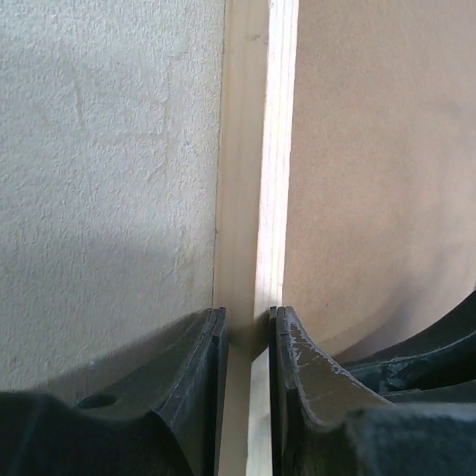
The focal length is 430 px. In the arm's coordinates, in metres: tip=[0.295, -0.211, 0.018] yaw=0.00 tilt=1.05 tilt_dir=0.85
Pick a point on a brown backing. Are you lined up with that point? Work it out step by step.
Brown backing: at (399, 77)
Spot straight below the gripper: (249, 316)
Error right in the image ≈ 0.123 m
Error up in the image ≈ 0.104 m
Image right, in the arm's axes = (cos(yaw), sin(yaw)) = (cos(0.00), sin(0.00)) = (1.000, 0.000)
Image up, in the arm's axes = (-sin(yaw), cos(yaw)) = (0.000, 1.000)
Move = error right × image right + error up × image up = 0.123 × (1.000, 0.000) + 0.104 × (0.000, 1.000) = (0.123, 0.104) m
New position = tip + move = (0.295, -0.211) + (0.123, 0.104) = (0.418, -0.107) m
Length of the move = √(0.123² + 0.104²) = 0.161 m
Lined up (within 0.02 m)? 0.161 ≥ 0.02, so no
